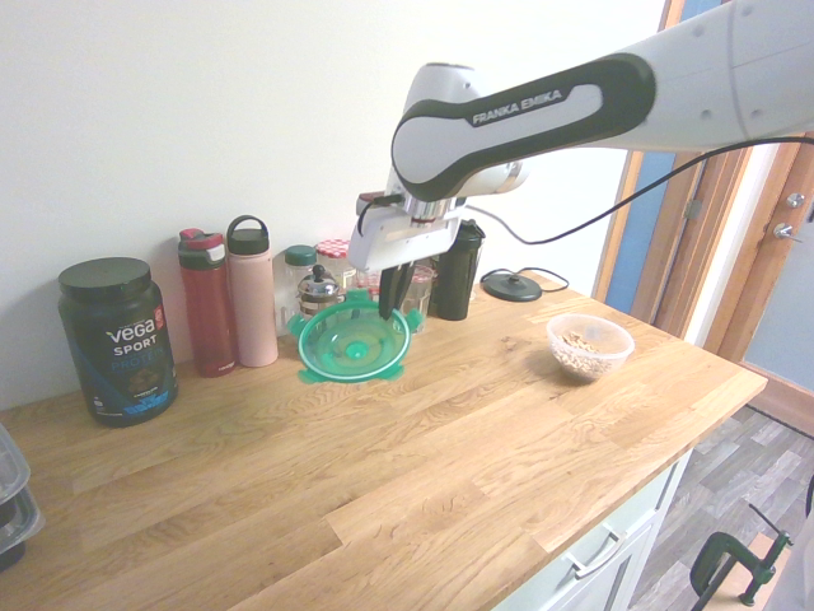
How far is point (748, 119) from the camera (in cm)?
39.4
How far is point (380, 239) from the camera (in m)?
0.63
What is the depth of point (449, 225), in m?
0.74
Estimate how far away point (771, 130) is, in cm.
38.1
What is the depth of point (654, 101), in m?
0.39
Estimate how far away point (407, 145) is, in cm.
49.9
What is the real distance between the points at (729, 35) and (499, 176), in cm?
23.1
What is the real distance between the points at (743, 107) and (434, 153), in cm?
25.2
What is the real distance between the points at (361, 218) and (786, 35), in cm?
42.1
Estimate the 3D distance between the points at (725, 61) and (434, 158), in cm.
24.1
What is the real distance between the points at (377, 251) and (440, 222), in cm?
12.9
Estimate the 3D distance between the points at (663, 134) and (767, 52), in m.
0.08
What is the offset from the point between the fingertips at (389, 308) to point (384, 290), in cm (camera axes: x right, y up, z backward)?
-0.7, 2.6, 2.1
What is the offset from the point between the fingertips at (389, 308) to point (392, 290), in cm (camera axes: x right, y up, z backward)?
0.5, 2.6, 3.4
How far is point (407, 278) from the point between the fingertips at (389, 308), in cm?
5.9
